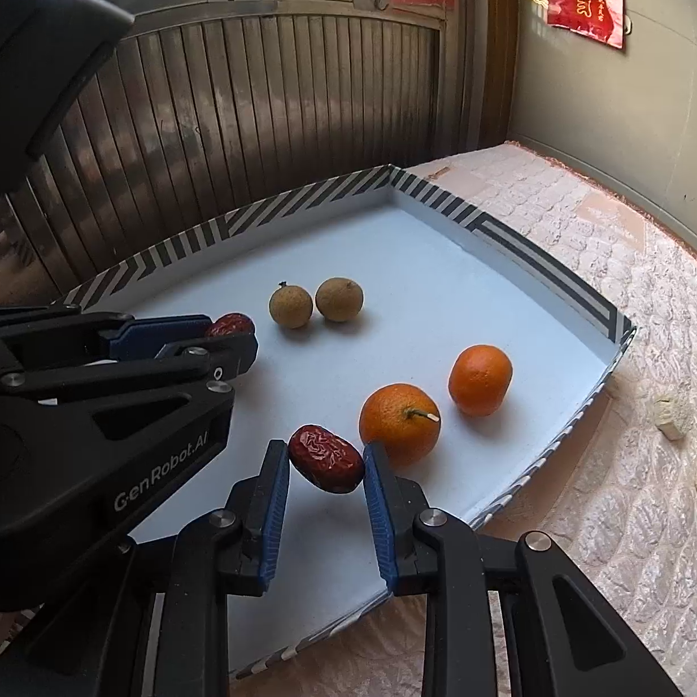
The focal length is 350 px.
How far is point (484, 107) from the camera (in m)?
0.485
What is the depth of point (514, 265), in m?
0.196
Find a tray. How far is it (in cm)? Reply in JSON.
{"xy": [447, 277], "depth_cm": 21.0}
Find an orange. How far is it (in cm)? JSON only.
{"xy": [400, 417], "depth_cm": 12.1}
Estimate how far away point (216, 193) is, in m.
0.340
